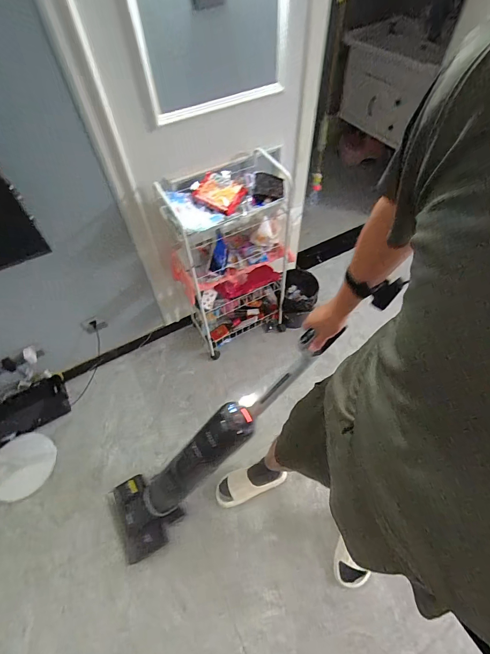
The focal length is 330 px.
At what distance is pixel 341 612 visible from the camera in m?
1.218

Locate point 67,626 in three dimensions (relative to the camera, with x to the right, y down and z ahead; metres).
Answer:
(-0.635, 1.065, 1.199)

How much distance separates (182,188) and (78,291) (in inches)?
24.49

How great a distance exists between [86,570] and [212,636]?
524mm

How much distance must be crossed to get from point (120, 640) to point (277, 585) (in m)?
0.584

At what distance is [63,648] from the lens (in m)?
1.172

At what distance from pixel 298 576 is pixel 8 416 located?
1.419 m

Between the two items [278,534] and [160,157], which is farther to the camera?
[278,534]

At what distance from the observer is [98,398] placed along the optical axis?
5.325 ft

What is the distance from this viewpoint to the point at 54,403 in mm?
1614

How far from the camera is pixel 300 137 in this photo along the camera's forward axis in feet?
4.365

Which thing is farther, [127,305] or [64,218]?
[127,305]

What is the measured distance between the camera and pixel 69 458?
156.7 centimetres

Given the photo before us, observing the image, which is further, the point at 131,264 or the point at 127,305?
the point at 127,305

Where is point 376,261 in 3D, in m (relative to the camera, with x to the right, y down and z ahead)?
(0.235, -0.118, 0.587)

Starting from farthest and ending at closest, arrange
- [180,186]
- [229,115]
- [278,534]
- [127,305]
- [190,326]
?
1. [190,326]
2. [127,305]
3. [278,534]
4. [180,186]
5. [229,115]

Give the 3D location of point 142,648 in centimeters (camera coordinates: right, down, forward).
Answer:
(-36.0, 112.4, 118.1)

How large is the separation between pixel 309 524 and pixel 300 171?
148.9cm

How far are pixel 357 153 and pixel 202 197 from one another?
1593mm

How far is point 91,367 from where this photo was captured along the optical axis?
1.778 meters

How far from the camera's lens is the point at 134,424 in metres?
1.608

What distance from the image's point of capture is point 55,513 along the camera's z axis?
1.368m

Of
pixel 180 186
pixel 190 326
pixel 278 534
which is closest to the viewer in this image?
pixel 180 186
